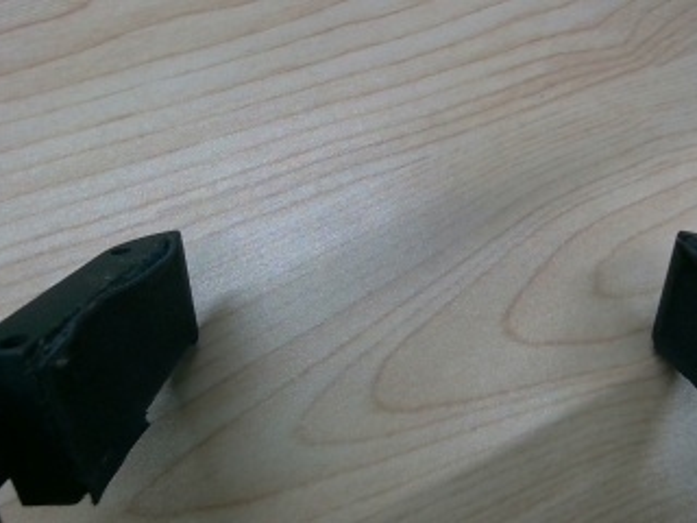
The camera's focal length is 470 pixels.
range to the wooden table @ (386, 162) (cm) ... 11.3
camera range to the spot at (162, 49) (cm) ... 13.0
